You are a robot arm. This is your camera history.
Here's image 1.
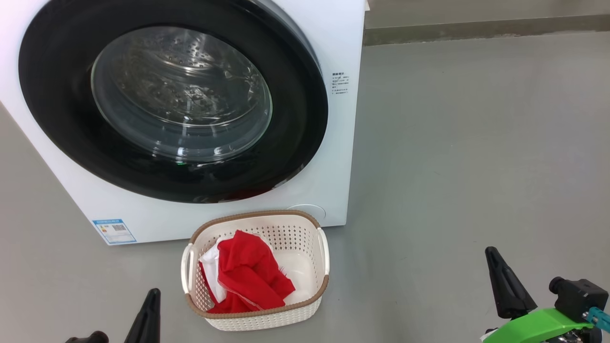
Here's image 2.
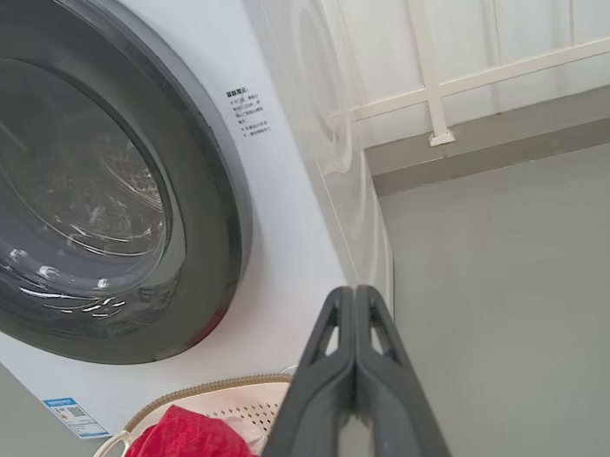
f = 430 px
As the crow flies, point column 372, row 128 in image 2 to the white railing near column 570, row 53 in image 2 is 0.624 m.
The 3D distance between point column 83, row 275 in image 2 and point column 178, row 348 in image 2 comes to 0.185 m.
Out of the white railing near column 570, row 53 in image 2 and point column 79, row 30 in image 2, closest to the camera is point column 79, row 30 in image 2.
